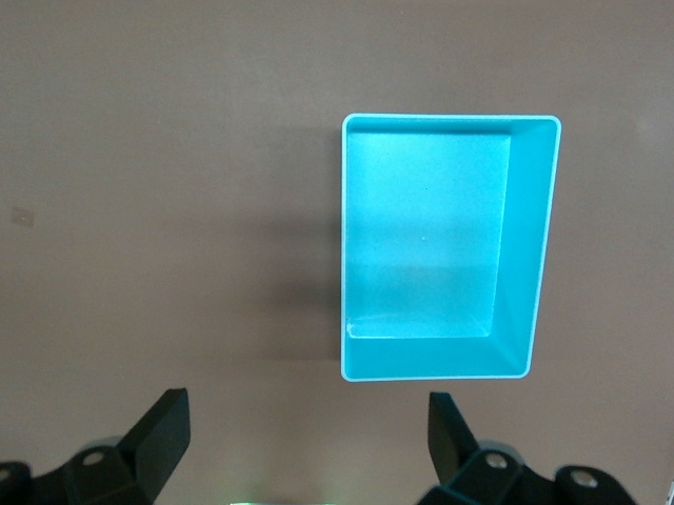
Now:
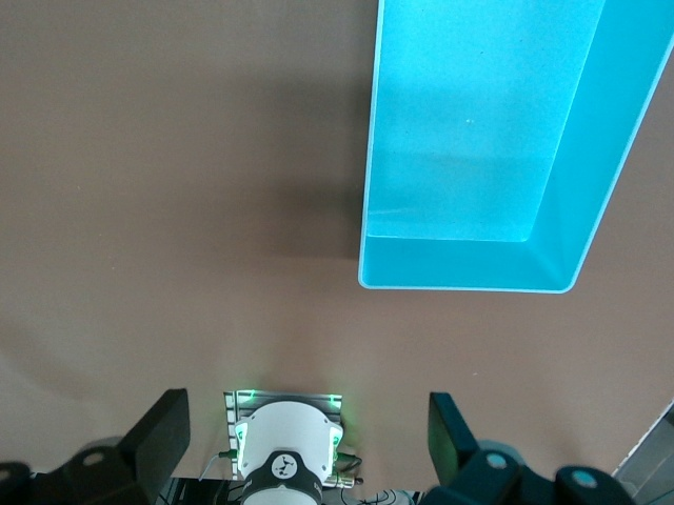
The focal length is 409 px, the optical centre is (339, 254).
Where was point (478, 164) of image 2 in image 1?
[437, 272]
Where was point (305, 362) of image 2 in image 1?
[299, 467]
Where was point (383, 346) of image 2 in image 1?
[373, 446]
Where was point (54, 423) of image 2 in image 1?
out of view
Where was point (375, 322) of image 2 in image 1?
[363, 421]
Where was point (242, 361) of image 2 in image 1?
[237, 469]
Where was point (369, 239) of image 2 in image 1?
[350, 339]
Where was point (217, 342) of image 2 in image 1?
[213, 449]
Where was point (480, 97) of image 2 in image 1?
[430, 220]
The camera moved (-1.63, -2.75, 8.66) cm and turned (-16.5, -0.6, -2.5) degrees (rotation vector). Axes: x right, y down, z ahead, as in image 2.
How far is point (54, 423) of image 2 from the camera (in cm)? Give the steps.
Match in image 1: out of view, so can't triangulate
Depth by eye ≈ 71.3 cm
